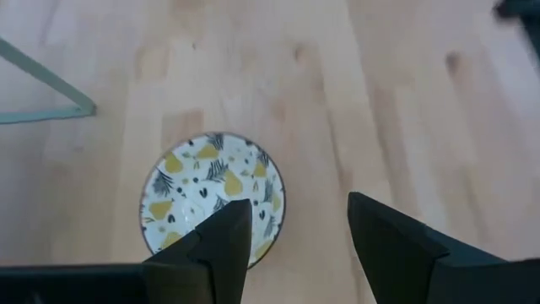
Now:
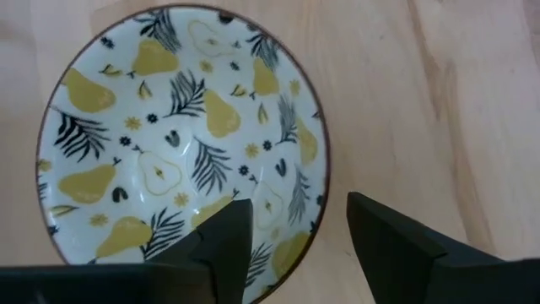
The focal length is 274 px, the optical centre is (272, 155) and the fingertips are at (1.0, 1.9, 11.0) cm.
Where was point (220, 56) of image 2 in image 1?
[240, 156]
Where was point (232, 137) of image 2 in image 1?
[237, 196]
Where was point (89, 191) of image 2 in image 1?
[159, 213]
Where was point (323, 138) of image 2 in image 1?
[283, 200]
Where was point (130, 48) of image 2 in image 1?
[199, 146]
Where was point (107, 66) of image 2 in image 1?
[186, 152]
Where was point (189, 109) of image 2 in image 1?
[216, 178]
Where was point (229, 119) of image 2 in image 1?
[237, 186]
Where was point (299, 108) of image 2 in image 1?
[274, 185]
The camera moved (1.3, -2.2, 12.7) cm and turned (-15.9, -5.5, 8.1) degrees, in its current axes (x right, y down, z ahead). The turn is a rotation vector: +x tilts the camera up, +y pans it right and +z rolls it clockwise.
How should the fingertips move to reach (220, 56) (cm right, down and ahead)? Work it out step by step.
Same point in image 1: (240, 156)
Lens distortion: small
Without the rotation = (240, 156) rotated by (15.9, 5.5, -8.1) degrees = (261, 81)
Shift in x = 261 − 220 = 41 px
Pixels from centre = 261 − 272 = -11 px
Depth = (focal length × move right − pixels from centre × move ahead) ÷ shift = (274 × 1.3 − (-11) × 12.7) ÷ 41 = (356.2 − (-139.7)) ÷ 41 = 495.9 ÷ 41 = 12.1 cm
Right of the camera = (x − centre x) × depth ÷ focal length = (220 − 272) × 12.1 ÷ 274 = -2.3 cm
Down from the camera = (y − centre y) × depth ÷ focal length = (56 − 155) × 12.1 ÷ 274 = -4.4 cm
From the fingertips = (right, down, depth) − fingertips = (-2.3, -4.4, 12.1) − (1.0, 1.9, 11.0) = (-3.3, -6.3, 1.1) cm
Would the fingertips close on that exact spot? no
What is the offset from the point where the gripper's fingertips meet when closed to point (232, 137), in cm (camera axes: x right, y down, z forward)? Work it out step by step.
Same point in image 1: (237, 196)
Lens distortion: small
Without the rotation = (237, 196) rotated by (15.9, 5.5, -8.1) degrees = (264, 122)
Shift in x = 264 − 232 = 32 px
Pixels from centre = 264 − 272 = -8 px
Depth = (focal length × move right − pixels from centre × move ahead) ÷ shift = (274 × 1.3 − (-8) × 12.7) ÷ 32 = (356.2 − (-101.6)) ÷ 32 = 457.8 ÷ 32 = 14.3 cm
Right of the camera = (x − centre x) × depth ÷ focal length = (232 − 272) × 14.3 ÷ 274 = -2.1 cm
Down from the camera = (y − centre y) × depth ÷ focal length = (137 − 155) × 14.3 ÷ 274 = -0.9 cm
From the fingertips = (right, down, depth) − fingertips = (-2.1, -0.9, 14.3) − (1.0, 1.9, 11.0) = (-3.1, -2.8, 3.3) cm
Would the fingertips close on that exact spot? no
